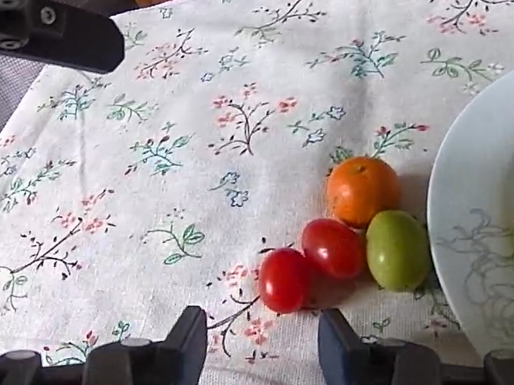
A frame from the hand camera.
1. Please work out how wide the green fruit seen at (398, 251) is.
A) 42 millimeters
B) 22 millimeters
B) 22 millimeters
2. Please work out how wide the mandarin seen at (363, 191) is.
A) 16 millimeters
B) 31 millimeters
B) 31 millimeters
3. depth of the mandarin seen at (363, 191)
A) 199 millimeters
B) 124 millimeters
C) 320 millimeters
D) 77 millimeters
A) 199 millimeters
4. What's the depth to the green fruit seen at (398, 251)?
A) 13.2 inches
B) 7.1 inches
B) 7.1 inches
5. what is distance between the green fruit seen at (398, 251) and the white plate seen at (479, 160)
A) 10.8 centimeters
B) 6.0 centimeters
B) 6.0 centimeters
